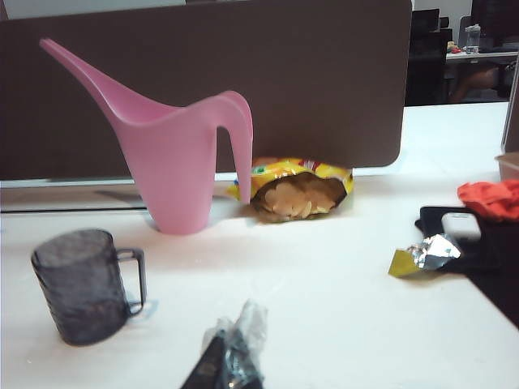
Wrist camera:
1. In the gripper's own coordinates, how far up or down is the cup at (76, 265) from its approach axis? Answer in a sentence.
Shift 16.0 centimetres down.
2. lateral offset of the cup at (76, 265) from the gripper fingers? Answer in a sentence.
It's 17.3 centimetres left.
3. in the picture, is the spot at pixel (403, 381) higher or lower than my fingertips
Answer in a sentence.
The spot at pixel (403, 381) is lower in the picture.
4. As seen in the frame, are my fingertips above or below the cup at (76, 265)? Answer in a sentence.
In the frame, the fingertips are below the cup at (76, 265).
